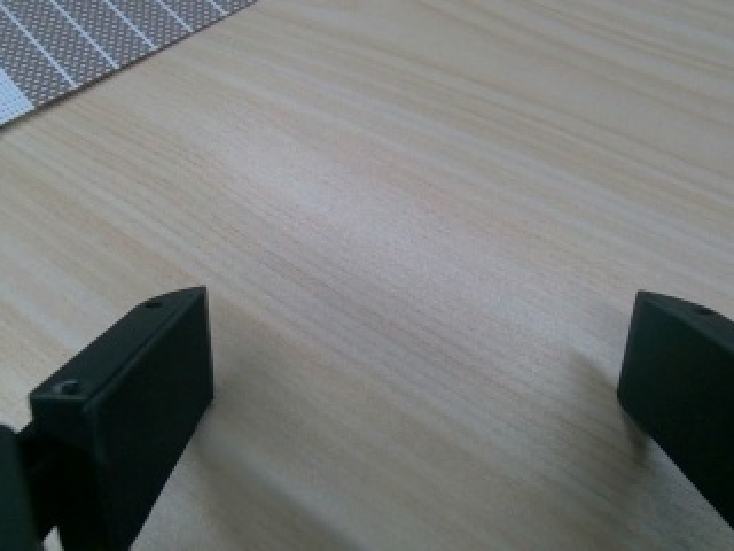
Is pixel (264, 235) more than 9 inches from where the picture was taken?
No.
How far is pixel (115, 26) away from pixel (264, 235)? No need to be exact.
4 inches.
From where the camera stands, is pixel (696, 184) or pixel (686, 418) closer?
Pixel (686, 418).
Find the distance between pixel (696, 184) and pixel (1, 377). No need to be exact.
7 inches.
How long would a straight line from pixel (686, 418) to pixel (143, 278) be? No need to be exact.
4 inches.
